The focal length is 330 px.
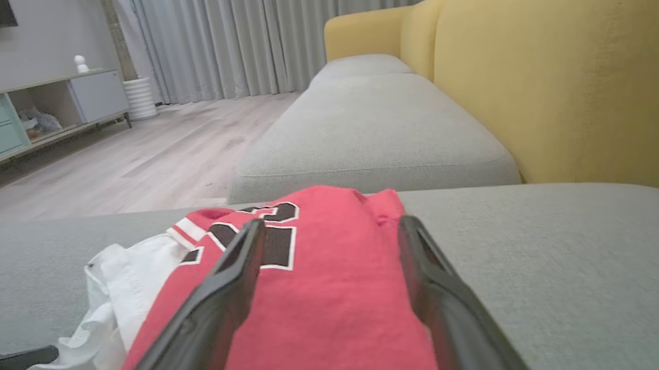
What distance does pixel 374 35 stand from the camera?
102.64 inches

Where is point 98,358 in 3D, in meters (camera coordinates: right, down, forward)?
(-0.129, 0.097, 0.174)

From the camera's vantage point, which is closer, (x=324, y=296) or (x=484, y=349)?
(x=484, y=349)

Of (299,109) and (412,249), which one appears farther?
(299,109)

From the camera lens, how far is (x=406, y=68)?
1.71 metres

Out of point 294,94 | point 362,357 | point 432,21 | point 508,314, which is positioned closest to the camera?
point 362,357

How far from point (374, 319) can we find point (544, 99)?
1.779 feet

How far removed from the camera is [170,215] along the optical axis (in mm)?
417

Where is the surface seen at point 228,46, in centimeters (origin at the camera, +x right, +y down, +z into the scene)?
(-104.9, -143.8, 348.1)

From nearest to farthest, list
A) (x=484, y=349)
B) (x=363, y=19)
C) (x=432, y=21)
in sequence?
1. (x=484, y=349)
2. (x=432, y=21)
3. (x=363, y=19)

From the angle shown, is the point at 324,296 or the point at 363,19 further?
the point at 363,19

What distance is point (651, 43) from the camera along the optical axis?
0.41 meters

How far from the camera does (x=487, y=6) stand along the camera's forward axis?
0.81 meters

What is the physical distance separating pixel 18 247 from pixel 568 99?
0.77 meters

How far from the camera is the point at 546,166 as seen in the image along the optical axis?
1.802 ft

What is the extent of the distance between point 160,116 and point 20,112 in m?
1.15

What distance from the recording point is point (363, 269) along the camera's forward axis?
0.20 metres

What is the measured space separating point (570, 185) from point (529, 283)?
23.6 centimetres

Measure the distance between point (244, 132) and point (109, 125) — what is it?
5.370ft

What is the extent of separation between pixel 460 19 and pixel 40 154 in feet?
9.27

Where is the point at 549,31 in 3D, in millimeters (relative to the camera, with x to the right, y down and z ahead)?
(351, -246, 529)

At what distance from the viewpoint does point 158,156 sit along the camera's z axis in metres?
1.97

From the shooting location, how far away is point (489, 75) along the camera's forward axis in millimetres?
784
